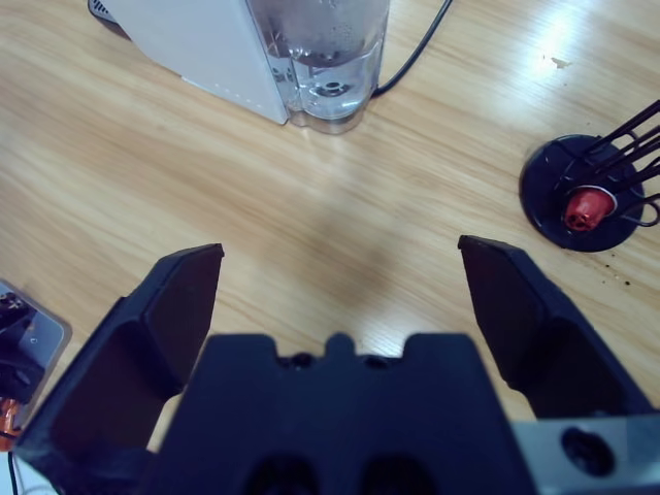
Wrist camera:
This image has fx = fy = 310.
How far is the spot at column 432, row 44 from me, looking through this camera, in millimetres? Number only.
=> 311
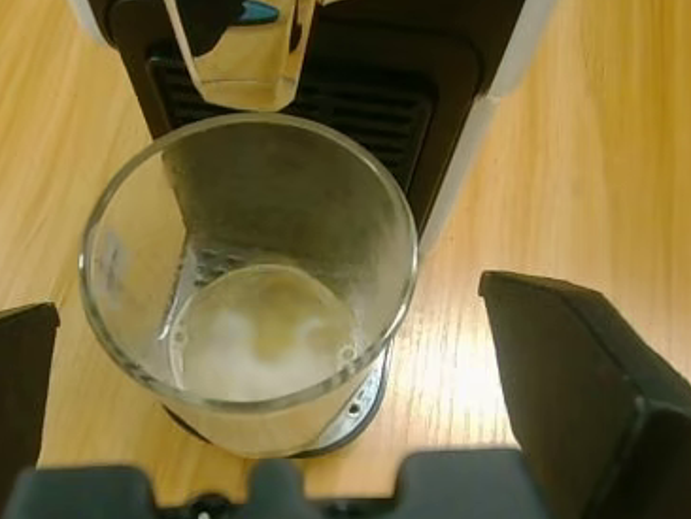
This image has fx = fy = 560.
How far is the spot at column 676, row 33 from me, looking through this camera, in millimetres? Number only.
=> 317
